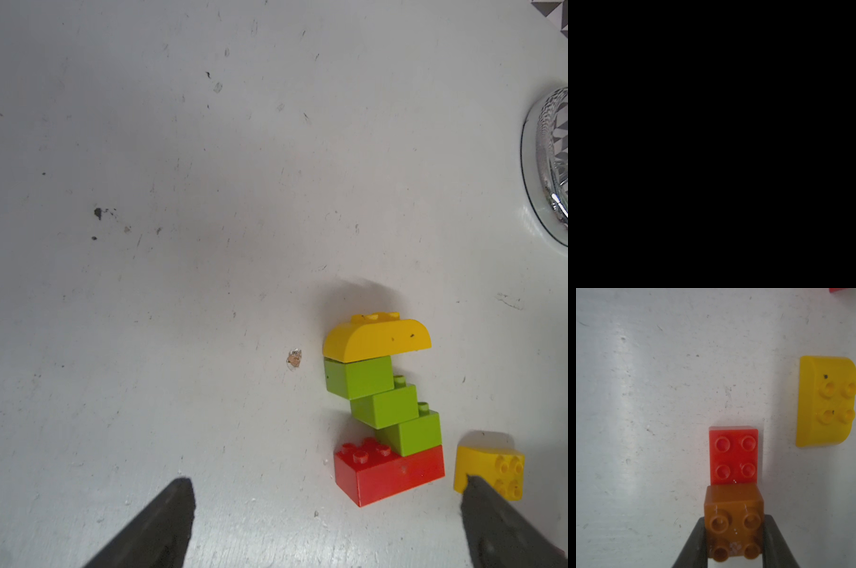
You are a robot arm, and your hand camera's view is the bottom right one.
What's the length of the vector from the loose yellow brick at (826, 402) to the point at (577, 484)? 179mm
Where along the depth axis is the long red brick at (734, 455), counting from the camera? 95mm
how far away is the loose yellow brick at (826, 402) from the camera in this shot 104mm
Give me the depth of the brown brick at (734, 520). 79mm
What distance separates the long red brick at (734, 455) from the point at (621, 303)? 112mm
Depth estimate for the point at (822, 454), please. 132mm
